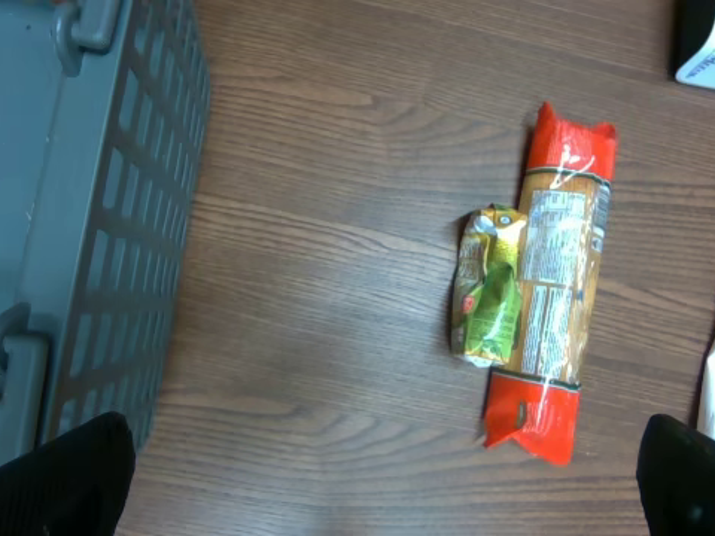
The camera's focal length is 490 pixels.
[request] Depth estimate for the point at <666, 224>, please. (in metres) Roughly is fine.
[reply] about 0.45 metres
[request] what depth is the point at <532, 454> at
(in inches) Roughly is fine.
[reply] about 17 inches
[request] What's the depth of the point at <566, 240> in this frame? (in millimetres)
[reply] about 402 millimetres
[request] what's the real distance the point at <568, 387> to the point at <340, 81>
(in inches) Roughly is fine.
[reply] about 13 inches
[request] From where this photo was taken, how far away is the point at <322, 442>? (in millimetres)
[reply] about 419 millimetres
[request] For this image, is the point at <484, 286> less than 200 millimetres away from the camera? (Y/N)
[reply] N
